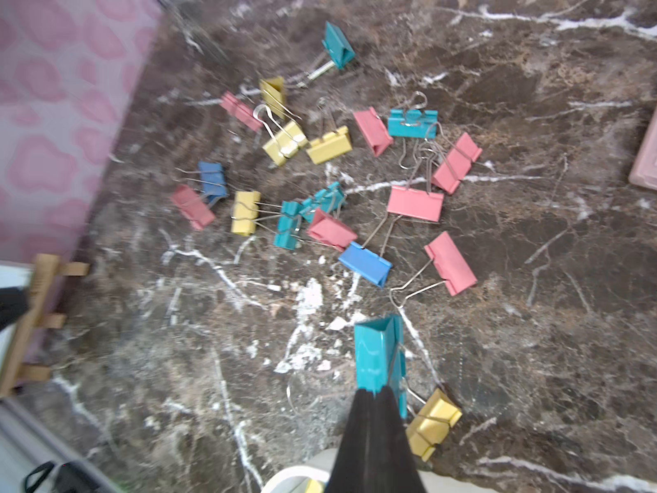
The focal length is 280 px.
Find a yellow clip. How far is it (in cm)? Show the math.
Position in the image: (433, 422)
Edges: (417, 414), (446, 436)
Apparent span = √((446 − 417)² + (436 − 414)²) = 36 px
True span ≈ 3.0 cm
Distance = focal length × true span / apparent span = 280 × 3.0 / 36 = 23.3 cm
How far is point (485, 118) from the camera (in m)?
0.285
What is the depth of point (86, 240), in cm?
46.8
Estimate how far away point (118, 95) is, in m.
0.530
